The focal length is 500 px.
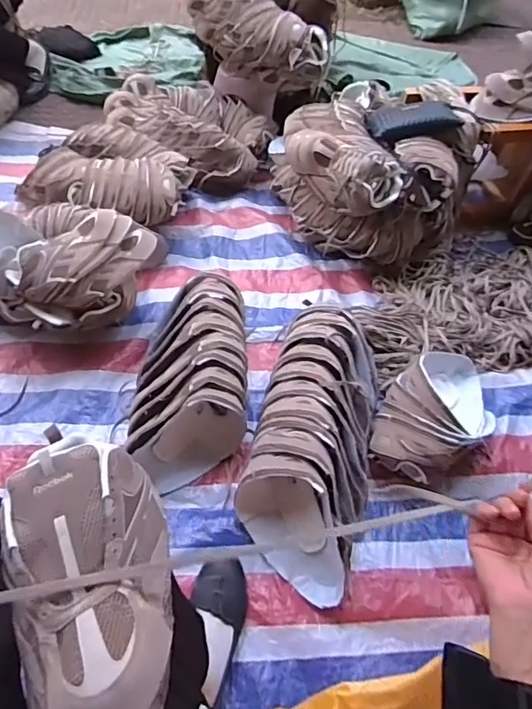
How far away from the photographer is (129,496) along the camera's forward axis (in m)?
0.510

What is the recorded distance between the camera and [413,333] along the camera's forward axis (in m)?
1.235

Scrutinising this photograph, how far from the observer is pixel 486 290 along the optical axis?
52.72 inches

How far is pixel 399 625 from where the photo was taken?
96.1cm

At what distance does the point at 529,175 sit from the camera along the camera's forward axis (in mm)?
1472

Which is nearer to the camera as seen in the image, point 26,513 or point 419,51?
point 26,513

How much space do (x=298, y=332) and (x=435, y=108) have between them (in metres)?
0.704

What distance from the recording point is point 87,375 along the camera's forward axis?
3.615ft

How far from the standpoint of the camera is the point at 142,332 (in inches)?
45.38

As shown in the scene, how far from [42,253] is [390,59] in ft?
6.272

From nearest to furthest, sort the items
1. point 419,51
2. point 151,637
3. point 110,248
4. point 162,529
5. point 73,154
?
point 151,637 → point 162,529 → point 110,248 → point 73,154 → point 419,51

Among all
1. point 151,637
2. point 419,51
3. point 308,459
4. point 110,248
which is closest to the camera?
point 151,637

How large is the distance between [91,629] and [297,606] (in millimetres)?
573

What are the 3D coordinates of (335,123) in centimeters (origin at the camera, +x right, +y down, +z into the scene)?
(17.7, -60.0, 121.9)

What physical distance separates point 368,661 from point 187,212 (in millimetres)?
1135

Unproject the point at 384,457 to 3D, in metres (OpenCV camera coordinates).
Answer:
(0.230, 0.192, 1.038)

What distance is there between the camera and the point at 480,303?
1.320m

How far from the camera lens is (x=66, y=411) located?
1.051 m

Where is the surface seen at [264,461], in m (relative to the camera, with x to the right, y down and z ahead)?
(-0.007, 0.181, 0.919)

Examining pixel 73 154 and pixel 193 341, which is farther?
pixel 73 154

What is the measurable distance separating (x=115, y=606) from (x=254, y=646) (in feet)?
1.755

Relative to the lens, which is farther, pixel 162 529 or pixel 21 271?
pixel 21 271

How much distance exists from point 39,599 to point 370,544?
69.1cm
